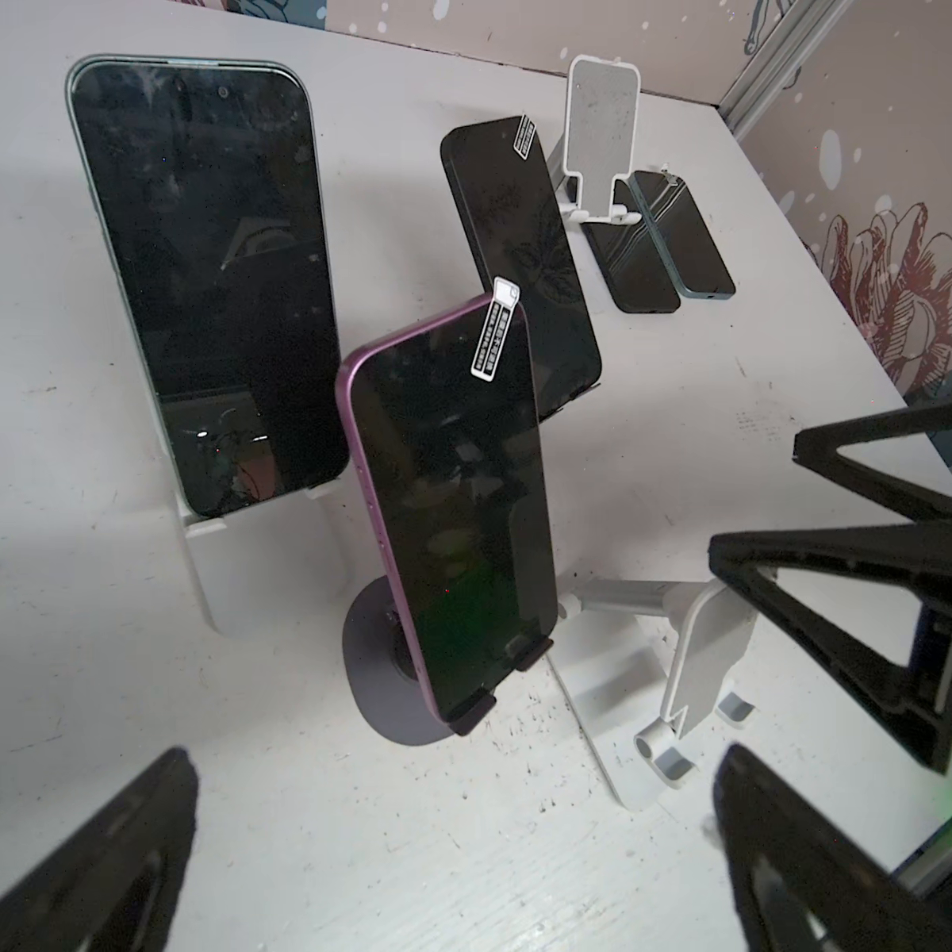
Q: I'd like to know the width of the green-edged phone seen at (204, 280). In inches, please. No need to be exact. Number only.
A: 3
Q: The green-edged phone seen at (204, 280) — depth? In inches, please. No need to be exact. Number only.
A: 7
